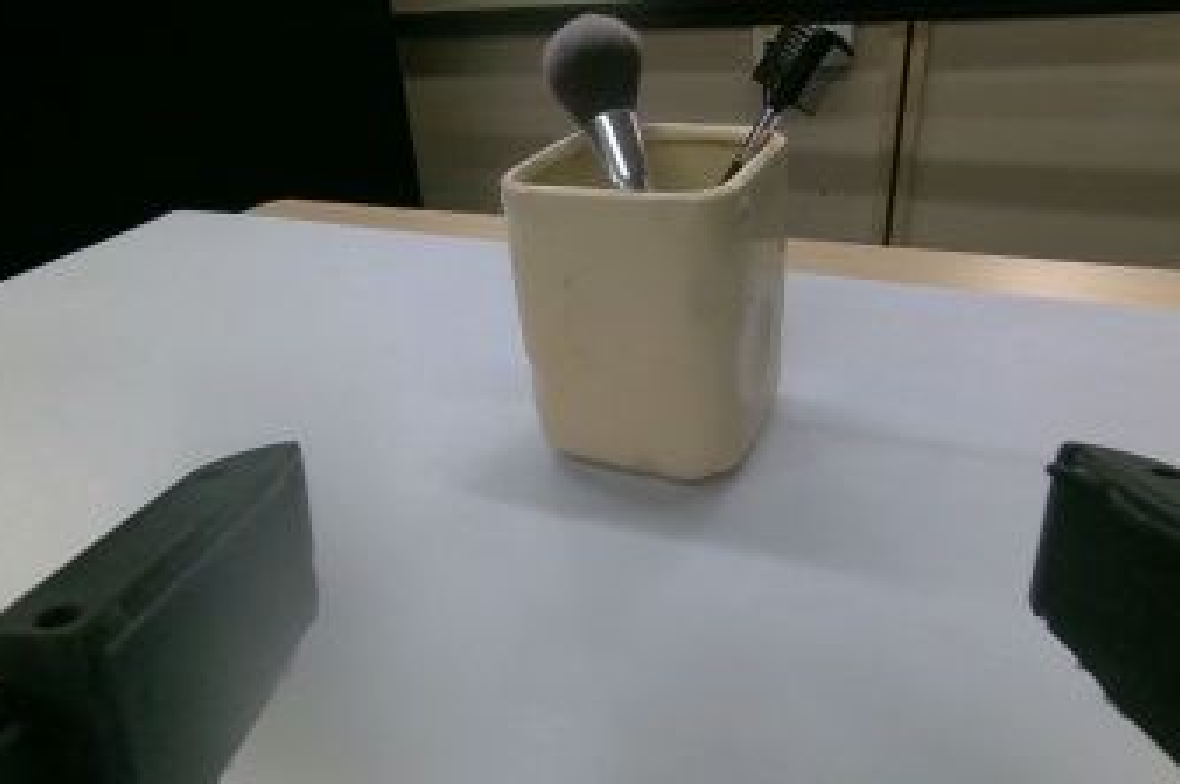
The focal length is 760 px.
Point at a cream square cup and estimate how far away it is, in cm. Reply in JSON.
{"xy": [649, 271], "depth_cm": 22.9}
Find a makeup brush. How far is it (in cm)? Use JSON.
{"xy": [593, 54], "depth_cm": 27.1}
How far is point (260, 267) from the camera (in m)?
0.510
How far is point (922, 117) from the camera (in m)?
1.343
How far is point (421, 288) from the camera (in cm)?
45.4
